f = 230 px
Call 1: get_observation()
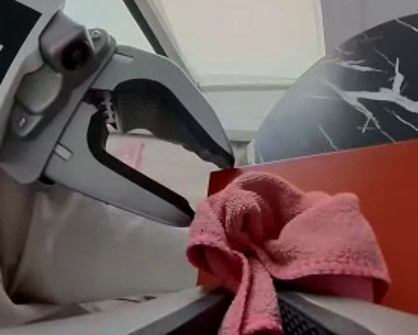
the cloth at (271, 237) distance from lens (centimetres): 10.5
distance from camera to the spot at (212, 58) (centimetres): 125.8
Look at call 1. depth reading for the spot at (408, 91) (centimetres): 16.6
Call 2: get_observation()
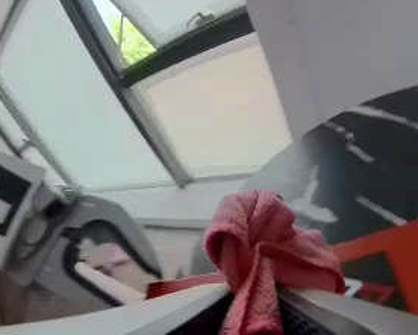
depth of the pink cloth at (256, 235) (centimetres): 10.3
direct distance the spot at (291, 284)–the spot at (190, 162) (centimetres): 151.2
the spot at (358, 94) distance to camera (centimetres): 54.5
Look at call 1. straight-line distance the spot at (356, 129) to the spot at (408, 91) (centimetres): 7.6
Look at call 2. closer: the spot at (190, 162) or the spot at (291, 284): spot at (291, 284)
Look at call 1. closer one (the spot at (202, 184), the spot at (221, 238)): spot at (221, 238)
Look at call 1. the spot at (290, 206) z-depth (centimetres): 10.7
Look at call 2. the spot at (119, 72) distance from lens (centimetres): 122.1
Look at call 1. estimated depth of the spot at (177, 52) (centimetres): 129.3
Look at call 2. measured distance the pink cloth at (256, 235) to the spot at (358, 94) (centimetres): 64.0
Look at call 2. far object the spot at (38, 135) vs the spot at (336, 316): spot at (38, 135)
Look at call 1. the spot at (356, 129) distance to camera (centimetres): 17.3
